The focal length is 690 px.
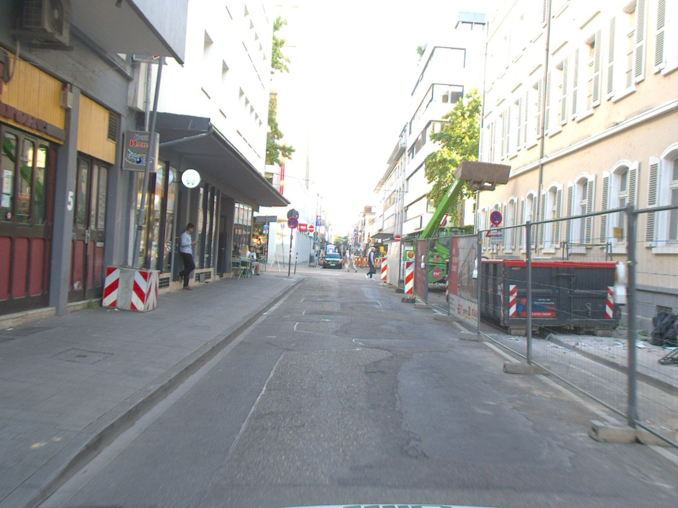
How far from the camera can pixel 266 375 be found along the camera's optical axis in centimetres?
843

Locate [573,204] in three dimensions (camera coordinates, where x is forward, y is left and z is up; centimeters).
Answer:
(2113, -728, 146)

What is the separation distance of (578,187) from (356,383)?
15215mm

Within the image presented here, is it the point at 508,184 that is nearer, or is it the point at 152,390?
the point at 152,390

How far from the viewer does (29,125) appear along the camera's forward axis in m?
9.79

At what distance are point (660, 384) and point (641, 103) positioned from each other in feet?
30.7

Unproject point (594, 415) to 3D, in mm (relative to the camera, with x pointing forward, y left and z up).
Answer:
(6948, -2613, -1572)

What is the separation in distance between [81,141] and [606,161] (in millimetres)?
13693

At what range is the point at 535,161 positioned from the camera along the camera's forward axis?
1010 inches

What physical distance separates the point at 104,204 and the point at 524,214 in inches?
702

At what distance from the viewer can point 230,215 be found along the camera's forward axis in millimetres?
28293

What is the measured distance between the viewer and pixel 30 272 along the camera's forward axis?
10449mm

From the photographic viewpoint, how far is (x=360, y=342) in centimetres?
1193

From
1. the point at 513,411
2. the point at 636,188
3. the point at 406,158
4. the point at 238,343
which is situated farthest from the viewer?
the point at 406,158

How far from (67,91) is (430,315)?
10128 mm

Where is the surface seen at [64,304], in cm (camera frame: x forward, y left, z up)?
(1138, 447, -79)

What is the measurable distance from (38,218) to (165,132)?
446cm

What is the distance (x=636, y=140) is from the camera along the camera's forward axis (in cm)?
1685

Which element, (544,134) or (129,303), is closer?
(129,303)

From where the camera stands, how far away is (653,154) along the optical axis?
1597 cm

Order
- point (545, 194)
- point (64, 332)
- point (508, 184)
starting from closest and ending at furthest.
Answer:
1. point (64, 332)
2. point (545, 194)
3. point (508, 184)

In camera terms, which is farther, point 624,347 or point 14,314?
point 624,347

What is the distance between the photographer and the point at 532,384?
8.55 metres
